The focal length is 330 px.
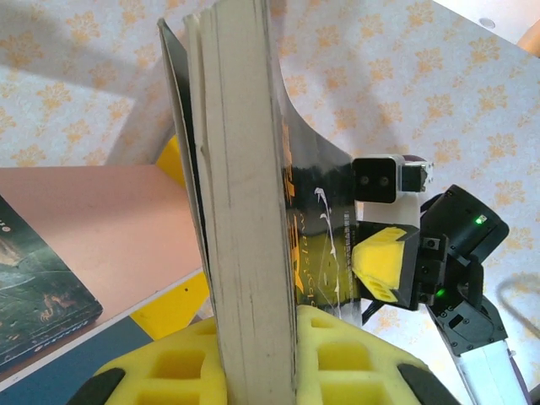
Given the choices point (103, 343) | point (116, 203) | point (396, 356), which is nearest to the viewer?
point (396, 356)

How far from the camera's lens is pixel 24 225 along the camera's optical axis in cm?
26.3

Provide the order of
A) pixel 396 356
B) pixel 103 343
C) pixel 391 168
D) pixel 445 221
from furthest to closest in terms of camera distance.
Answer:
pixel 103 343, pixel 445 221, pixel 391 168, pixel 396 356

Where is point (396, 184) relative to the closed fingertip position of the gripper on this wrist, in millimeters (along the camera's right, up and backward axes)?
(111, 51, -189)

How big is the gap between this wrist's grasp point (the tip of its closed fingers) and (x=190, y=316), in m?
0.516

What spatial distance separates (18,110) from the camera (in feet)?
1.680

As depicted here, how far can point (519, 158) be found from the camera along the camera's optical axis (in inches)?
24.94

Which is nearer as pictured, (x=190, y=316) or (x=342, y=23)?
(x=190, y=316)

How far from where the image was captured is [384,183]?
288 mm

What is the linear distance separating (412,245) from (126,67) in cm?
60.6

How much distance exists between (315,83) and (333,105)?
67mm

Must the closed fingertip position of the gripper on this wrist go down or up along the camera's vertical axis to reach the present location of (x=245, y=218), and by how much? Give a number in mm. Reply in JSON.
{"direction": "up", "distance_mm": 32}

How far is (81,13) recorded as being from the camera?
0.491 metres

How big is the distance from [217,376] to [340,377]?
0.073 feet

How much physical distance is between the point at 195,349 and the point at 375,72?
75.3 centimetres

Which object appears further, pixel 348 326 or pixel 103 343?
pixel 103 343

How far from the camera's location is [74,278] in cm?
25.3

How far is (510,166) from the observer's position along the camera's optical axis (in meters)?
0.640

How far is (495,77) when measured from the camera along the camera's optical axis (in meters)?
0.631

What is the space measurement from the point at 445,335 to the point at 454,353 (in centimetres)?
2.8

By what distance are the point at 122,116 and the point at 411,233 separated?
0.647m

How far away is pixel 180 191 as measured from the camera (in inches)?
20.99

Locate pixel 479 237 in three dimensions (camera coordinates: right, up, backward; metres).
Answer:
(0.209, -0.033, -0.322)

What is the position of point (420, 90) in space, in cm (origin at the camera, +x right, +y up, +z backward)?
(32.0, 23.3, -68.2)

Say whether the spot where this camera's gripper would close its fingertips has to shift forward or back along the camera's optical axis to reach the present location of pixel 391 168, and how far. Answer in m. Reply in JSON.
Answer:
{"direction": "forward", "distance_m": 0.189}

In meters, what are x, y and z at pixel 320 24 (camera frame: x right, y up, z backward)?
(0.121, 0.398, -0.735)
